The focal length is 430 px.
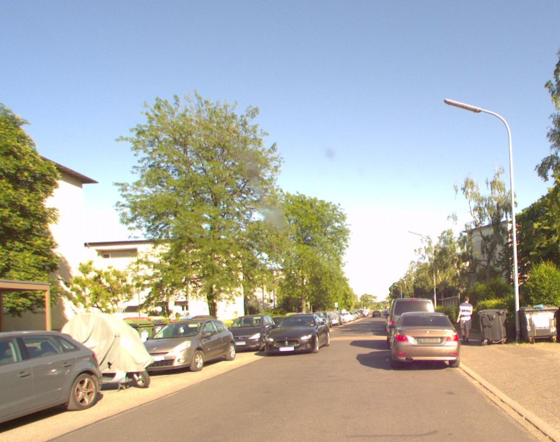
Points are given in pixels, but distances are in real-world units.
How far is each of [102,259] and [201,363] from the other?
66263mm

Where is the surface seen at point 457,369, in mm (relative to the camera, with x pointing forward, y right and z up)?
(9396, 4274, -3499)

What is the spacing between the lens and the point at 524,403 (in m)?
5.60

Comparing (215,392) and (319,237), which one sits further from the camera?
(319,237)

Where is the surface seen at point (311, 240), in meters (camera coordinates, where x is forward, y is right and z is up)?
(74.19, 5.69, -3.18)

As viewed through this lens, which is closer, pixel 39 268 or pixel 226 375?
pixel 226 375

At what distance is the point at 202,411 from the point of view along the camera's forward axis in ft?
22.3

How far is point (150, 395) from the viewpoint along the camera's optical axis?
29.3 feet

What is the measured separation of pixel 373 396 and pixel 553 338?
392 inches

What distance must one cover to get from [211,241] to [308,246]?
41844 mm

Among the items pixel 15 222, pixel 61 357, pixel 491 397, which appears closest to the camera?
pixel 491 397

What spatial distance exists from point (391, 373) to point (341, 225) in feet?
214

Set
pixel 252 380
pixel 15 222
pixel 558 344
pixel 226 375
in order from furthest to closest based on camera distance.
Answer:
1. pixel 15 222
2. pixel 558 344
3. pixel 226 375
4. pixel 252 380

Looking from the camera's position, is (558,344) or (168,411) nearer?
(168,411)

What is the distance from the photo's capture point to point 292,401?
6.98m

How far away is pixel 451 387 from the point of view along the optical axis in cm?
726

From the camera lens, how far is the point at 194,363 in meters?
12.6

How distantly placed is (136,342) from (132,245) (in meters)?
64.3

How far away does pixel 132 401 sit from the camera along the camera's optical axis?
8.45m

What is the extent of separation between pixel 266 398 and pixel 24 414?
11.2 ft

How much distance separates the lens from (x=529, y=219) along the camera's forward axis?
54.4 m

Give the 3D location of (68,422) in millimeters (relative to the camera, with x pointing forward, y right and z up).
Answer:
(6986, -3074, -3010)

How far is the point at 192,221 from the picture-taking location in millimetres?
30712
